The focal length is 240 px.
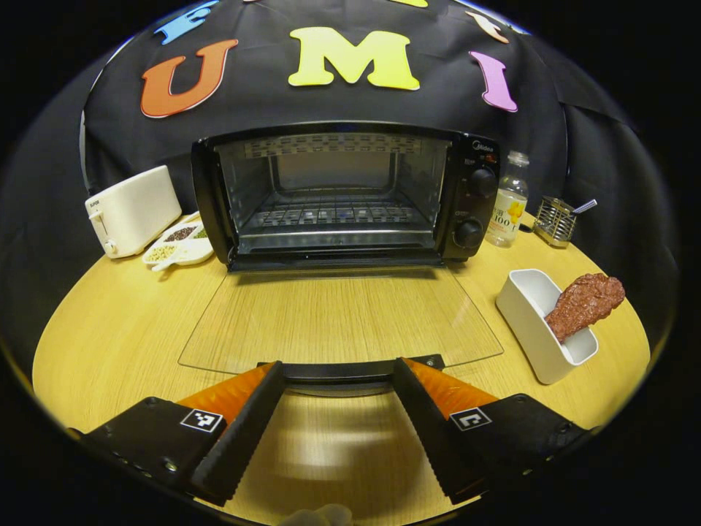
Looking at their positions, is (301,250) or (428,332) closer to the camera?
(428,332)

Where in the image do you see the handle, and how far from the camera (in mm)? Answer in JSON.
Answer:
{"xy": [343, 371], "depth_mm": 149}

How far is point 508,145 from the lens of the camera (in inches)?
20.47

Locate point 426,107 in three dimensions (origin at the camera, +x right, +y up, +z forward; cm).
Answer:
(20.5, 46.8, 46.1)

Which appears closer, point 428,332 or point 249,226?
point 428,332

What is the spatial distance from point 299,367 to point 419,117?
0.65 metres

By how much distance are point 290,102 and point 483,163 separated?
0.48 m

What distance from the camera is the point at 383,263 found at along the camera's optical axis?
274 millimetres

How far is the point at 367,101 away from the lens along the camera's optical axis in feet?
1.46

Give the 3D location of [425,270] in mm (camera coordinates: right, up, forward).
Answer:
(100, -11, 299)

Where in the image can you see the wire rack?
(335,215)

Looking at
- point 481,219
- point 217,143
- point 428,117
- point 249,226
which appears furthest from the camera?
point 428,117

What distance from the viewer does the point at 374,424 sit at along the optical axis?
0.13 metres

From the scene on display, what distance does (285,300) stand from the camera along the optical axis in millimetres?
251

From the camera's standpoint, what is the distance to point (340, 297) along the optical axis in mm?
257

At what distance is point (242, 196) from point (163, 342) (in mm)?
231

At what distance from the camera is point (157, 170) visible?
0.34 metres

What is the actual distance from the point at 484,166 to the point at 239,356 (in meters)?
0.33

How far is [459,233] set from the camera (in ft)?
0.81
